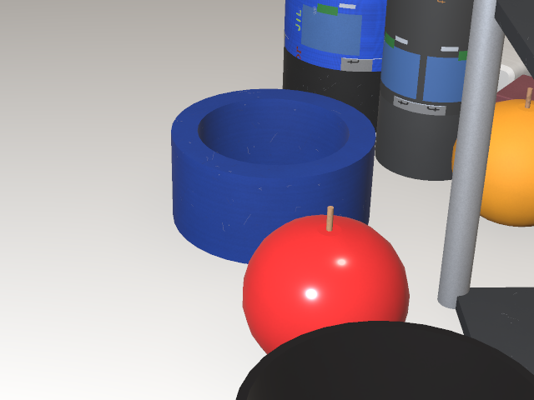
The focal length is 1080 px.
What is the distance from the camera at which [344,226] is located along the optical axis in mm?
432

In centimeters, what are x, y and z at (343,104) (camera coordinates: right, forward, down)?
(4.0, 56.9, -5.0)

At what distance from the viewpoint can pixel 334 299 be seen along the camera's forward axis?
1.347 ft

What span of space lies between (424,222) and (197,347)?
0.511ft

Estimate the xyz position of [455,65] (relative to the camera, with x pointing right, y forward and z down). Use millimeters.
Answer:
(98, 565, -71)

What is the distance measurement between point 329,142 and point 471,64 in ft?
0.476

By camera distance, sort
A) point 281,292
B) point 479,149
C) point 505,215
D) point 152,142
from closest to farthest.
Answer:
point 281,292 → point 479,149 → point 505,215 → point 152,142

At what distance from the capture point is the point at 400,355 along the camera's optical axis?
0.332m

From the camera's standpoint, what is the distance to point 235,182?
1.645 feet

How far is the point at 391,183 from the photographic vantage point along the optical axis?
595mm

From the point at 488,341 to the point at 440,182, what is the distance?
15.5 centimetres

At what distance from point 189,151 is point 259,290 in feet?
0.383

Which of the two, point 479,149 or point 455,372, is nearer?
point 455,372

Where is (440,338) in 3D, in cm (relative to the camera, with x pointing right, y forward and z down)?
(5.3, 32.6, 4.2)

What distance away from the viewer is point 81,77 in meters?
0.714

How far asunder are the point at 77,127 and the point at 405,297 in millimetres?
286

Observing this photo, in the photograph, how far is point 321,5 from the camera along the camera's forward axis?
2.024 feet

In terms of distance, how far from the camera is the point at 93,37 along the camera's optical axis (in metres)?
0.777

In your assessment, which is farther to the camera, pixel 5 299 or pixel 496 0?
pixel 5 299

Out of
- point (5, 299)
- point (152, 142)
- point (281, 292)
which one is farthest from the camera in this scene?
point (152, 142)

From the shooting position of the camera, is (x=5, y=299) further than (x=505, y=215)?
No

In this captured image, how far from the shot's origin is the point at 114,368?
44.9cm

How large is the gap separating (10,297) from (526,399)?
265 mm
